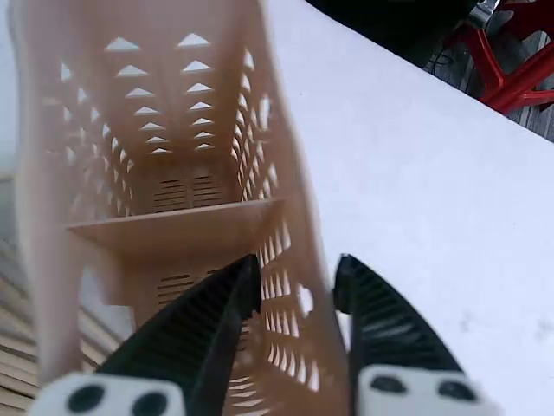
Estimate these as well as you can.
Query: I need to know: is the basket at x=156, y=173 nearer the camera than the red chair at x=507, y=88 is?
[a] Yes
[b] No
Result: [a] Yes
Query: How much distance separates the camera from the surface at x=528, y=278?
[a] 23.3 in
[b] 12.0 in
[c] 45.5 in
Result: [b] 12.0 in
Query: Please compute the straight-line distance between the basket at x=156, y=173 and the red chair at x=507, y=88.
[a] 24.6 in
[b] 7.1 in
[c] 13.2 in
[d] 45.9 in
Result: [d] 45.9 in
